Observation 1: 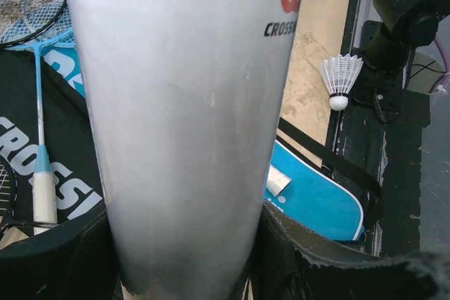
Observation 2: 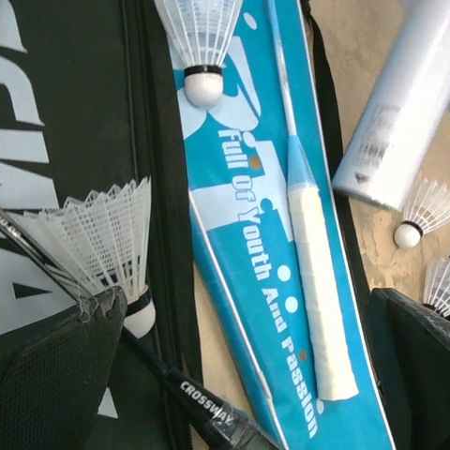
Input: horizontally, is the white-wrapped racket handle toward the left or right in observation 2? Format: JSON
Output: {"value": "right"}
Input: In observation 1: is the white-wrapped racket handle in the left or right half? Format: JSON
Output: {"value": "left"}
